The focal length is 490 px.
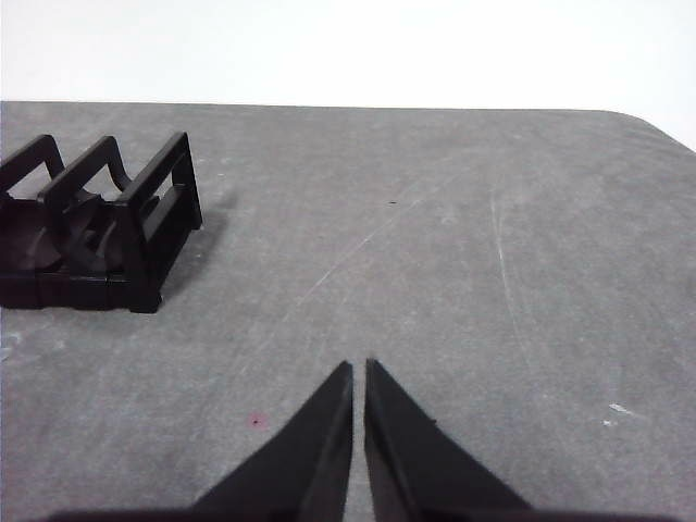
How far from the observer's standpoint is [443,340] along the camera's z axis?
0.979 feet

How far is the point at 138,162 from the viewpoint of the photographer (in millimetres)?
508

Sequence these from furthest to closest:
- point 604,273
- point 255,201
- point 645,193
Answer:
1. point 645,193
2. point 255,201
3. point 604,273

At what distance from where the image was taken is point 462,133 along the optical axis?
61.4 centimetres

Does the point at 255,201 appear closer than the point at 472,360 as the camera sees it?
No

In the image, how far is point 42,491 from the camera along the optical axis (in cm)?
21.2

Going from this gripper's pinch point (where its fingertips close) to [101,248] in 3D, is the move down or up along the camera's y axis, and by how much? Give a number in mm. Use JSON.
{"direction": "up", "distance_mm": 37}

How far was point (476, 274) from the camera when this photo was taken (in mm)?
358

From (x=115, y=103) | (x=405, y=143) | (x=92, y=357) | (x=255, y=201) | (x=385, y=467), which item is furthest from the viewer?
(x=115, y=103)

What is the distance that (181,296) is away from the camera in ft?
1.073

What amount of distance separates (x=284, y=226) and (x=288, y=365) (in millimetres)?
157

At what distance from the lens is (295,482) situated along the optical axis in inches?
2.85

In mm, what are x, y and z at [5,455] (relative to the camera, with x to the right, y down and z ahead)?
(-162, 91, 226)

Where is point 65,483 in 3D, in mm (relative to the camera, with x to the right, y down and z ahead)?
(-128, 99, 216)

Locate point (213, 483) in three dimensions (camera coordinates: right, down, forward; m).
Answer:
(-0.063, 0.099, 0.219)

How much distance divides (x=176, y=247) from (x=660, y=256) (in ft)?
1.221

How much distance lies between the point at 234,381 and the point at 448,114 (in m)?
0.526

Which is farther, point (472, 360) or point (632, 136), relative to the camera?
point (632, 136)

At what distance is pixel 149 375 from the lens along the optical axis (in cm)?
26.9

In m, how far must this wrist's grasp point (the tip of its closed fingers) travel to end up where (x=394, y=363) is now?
0.162

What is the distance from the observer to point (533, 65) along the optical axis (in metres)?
0.657

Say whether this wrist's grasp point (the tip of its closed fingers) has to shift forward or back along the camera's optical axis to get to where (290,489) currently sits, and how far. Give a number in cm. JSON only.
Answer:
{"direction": "back", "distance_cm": 5.3}

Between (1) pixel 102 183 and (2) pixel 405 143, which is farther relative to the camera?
(2) pixel 405 143

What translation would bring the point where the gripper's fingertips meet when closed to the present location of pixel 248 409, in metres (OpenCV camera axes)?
(-0.056, 0.047, 0.129)

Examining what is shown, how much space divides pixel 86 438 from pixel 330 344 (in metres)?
0.132

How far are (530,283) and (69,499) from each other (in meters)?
0.297

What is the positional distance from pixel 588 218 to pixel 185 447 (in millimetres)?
372
